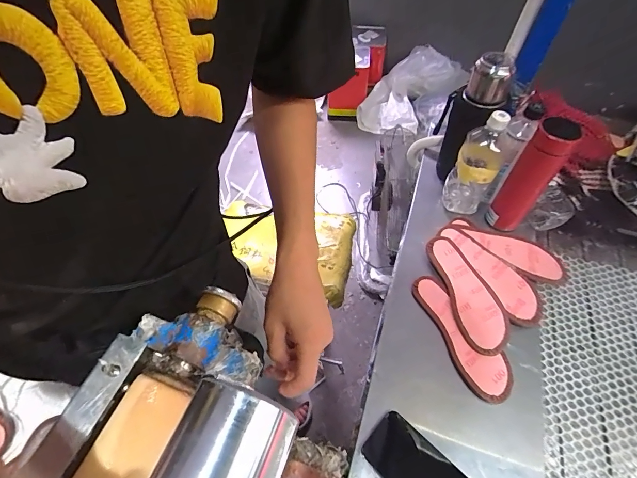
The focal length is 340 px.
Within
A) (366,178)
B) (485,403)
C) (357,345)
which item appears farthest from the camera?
(366,178)

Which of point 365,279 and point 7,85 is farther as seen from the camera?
point 365,279

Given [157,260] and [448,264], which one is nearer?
[157,260]

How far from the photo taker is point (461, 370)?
0.529 meters

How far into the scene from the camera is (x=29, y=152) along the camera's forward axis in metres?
0.184

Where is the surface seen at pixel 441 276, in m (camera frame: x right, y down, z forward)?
(0.220, 0.067, 0.616)

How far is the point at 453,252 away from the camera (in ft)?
2.056

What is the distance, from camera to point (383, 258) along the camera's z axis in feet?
4.740

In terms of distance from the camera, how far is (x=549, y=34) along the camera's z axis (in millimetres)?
593

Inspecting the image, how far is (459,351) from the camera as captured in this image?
543mm

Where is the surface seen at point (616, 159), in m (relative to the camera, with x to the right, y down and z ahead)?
(0.578, -0.154, 0.664)

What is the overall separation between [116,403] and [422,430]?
1.310 ft

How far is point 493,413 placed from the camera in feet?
1.596

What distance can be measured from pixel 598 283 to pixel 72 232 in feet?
2.571

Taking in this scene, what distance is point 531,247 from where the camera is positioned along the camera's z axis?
625 millimetres

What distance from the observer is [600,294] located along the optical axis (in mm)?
608

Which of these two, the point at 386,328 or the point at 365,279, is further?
the point at 365,279

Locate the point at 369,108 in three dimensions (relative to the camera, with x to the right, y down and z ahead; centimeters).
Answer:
(30.5, -78.4, 205.3)

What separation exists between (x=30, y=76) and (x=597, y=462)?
28.95 inches

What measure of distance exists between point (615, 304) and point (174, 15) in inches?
29.89

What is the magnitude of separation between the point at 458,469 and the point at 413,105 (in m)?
1.982

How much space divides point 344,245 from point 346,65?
630mm

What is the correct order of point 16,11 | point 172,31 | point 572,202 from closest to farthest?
point 16,11, point 172,31, point 572,202
